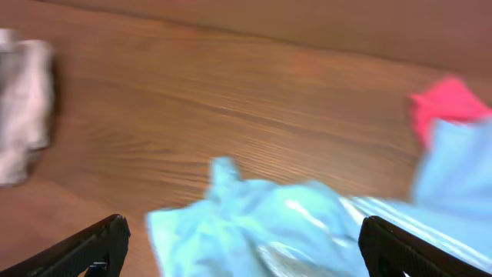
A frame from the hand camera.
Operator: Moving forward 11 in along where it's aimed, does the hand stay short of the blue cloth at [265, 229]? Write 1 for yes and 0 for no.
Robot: 0
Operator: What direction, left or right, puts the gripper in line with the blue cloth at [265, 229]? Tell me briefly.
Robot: Measured against the claw, the blue cloth at [265, 229] lies right.
